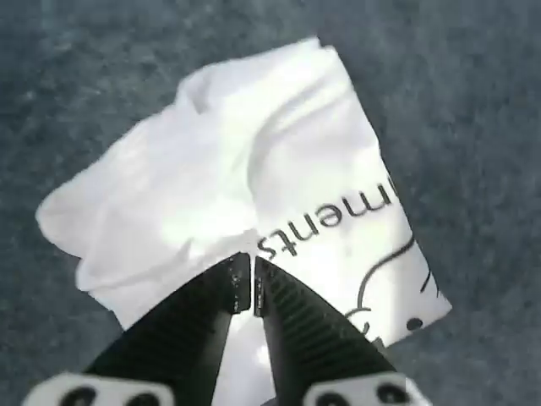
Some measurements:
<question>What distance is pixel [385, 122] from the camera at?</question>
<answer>about 19cm</answer>
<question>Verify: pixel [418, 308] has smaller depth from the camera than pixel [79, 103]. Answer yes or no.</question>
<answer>no</answer>
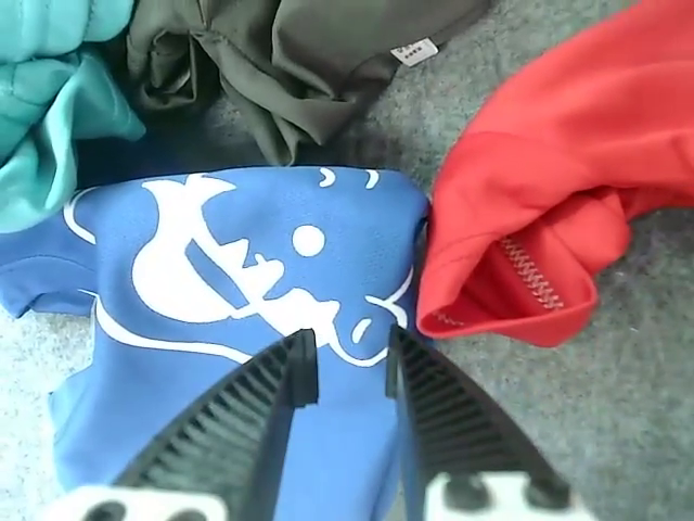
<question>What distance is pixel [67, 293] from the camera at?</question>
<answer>about 23cm</answer>
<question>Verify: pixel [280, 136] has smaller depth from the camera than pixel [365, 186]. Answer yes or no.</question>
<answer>no</answer>
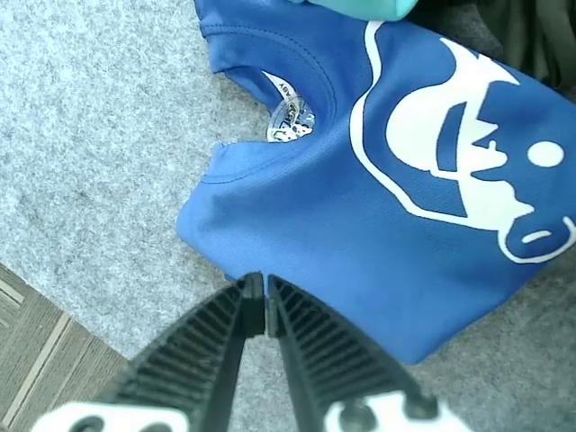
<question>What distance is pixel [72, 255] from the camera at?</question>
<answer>about 28cm</answer>
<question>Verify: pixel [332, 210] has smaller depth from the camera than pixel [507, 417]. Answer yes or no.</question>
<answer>yes</answer>
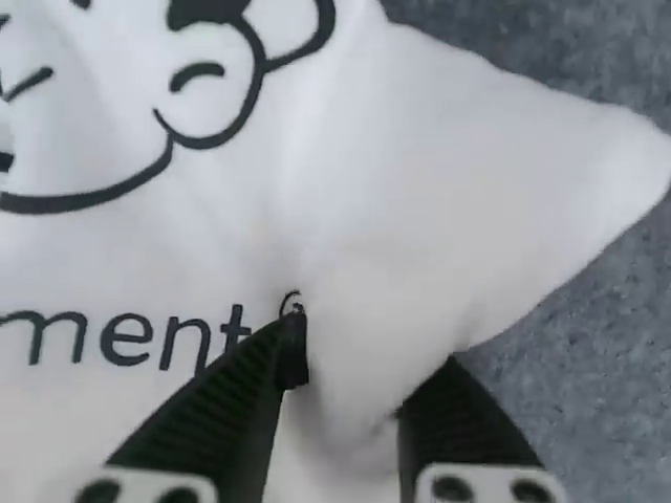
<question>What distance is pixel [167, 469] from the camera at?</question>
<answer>about 8cm</answer>
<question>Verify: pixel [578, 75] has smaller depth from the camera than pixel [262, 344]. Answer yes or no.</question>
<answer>no</answer>
